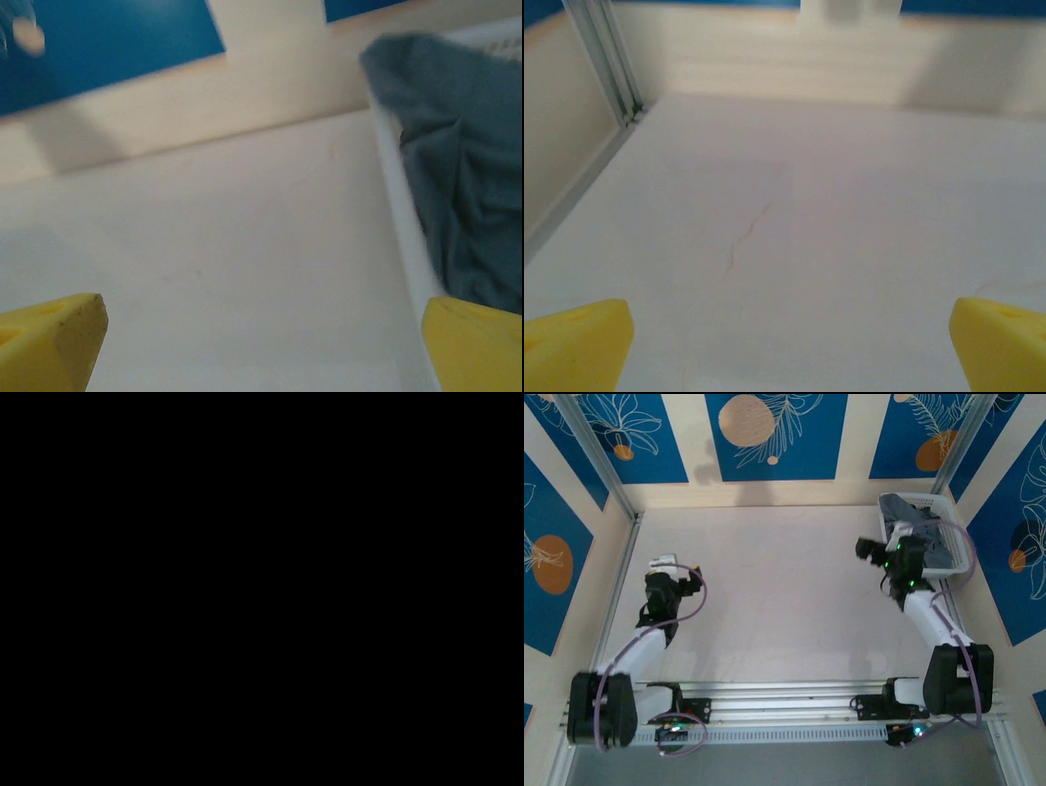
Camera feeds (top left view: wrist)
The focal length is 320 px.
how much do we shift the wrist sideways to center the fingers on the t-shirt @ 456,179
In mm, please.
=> right by 157mm
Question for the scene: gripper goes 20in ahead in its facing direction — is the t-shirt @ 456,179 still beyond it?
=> no
